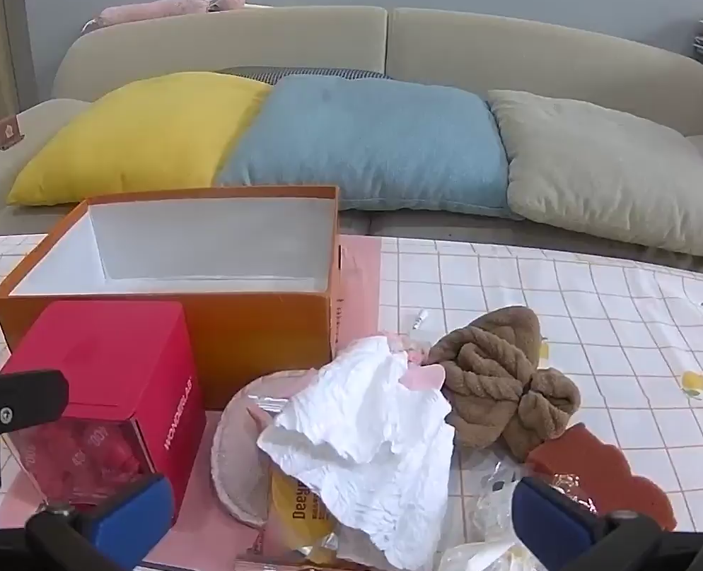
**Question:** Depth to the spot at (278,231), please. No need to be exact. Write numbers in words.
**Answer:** Five hundred sixty-nine millimetres

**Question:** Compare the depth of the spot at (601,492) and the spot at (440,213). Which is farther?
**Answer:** The spot at (440,213)

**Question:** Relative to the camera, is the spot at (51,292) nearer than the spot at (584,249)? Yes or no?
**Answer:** Yes

